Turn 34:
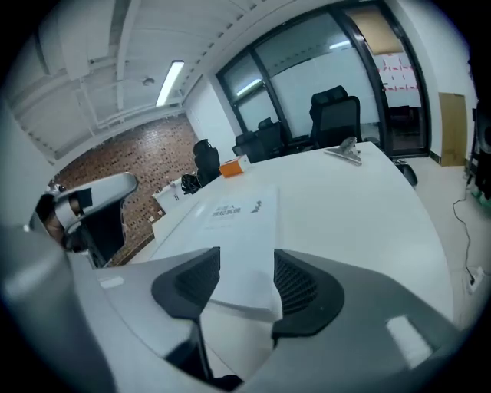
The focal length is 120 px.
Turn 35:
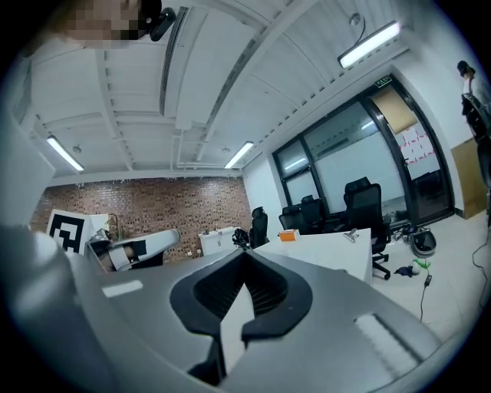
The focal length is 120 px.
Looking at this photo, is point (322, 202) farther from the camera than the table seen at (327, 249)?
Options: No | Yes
Yes
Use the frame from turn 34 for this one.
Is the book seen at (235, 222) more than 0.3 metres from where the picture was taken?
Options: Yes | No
No
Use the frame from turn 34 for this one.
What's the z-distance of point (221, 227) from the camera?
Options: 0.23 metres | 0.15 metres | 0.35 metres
0.23 metres
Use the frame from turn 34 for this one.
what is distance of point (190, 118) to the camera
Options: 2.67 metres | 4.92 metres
2.67 metres
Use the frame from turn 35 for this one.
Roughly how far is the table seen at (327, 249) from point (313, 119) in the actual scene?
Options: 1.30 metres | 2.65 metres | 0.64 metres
2.65 metres
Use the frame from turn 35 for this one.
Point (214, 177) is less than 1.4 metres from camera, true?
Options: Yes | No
No
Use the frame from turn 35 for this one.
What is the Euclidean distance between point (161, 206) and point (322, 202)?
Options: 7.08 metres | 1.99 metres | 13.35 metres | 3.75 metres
3.75 metres
